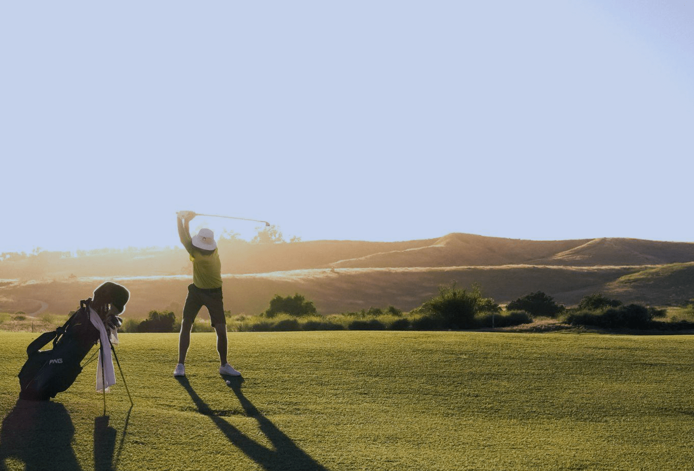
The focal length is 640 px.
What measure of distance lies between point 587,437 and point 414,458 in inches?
80.7

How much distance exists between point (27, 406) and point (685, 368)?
9194 millimetres

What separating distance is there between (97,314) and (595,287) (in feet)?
215

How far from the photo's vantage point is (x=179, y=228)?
324 inches

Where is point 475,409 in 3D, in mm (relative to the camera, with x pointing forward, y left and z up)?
(7383, -1471, -1999)

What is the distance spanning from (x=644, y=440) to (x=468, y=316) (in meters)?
14.5

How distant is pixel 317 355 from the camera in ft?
32.7

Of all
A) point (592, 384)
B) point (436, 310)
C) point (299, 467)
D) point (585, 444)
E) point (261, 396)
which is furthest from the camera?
point (436, 310)

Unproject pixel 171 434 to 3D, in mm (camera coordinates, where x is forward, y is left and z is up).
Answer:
(5770, 1566, -1784)

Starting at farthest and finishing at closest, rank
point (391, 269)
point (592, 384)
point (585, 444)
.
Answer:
point (391, 269) > point (592, 384) > point (585, 444)

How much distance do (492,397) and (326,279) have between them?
63788mm

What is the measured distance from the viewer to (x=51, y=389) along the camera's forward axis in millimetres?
6430

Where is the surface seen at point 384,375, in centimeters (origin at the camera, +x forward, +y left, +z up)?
(887, -51, -192)

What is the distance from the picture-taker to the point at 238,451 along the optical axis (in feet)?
18.0

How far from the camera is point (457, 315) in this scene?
68.8 feet

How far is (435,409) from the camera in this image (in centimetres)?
733

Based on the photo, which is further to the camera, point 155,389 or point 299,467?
point 155,389

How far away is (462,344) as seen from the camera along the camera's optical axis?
1152cm

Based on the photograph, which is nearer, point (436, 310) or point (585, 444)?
point (585, 444)

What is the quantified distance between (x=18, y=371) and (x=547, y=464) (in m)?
6.24

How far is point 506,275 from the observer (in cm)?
7331

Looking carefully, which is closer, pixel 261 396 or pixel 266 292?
pixel 261 396

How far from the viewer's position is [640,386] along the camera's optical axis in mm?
8820
